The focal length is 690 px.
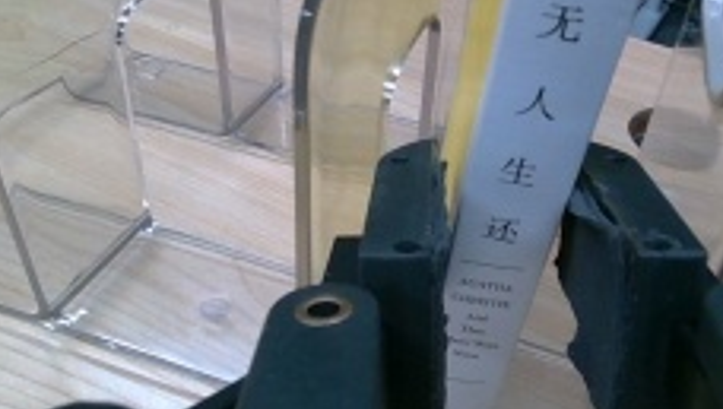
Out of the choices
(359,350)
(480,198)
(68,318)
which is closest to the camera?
(359,350)

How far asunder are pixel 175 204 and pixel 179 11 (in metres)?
0.15

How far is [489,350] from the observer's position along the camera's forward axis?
10.9cm

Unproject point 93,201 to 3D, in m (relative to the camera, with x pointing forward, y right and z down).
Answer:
(0.212, -0.077, -0.001)

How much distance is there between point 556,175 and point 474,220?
13 millimetres

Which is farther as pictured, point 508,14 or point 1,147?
point 1,147

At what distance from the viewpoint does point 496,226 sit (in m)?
0.09

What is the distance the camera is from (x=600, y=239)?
8.0 centimetres

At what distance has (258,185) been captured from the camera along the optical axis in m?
0.26

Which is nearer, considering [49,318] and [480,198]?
[480,198]

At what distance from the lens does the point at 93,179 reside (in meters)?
0.21

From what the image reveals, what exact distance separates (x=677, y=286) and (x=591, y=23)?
0.03 m

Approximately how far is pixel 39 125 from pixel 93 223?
42mm

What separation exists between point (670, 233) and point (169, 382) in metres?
0.16

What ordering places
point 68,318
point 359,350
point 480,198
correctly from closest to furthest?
point 359,350 < point 480,198 < point 68,318

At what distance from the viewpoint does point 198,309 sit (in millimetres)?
221

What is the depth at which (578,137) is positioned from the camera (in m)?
0.08

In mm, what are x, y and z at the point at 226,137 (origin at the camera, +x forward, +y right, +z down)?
(285, -53, -27)

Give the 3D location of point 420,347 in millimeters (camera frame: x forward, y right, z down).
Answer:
(78, 7, 16)

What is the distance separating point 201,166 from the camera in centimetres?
27.1

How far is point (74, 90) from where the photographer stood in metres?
0.19

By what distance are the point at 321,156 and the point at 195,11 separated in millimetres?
260
